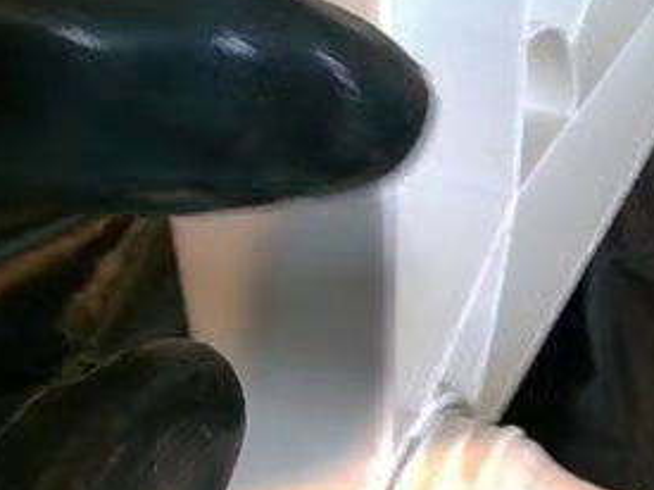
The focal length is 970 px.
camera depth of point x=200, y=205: 3 inches.
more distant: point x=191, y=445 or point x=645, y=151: Point x=645, y=151.
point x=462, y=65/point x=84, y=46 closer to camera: Point x=84, y=46.
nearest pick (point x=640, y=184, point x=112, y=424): Point x=112, y=424.
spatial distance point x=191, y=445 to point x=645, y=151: 9 inches.
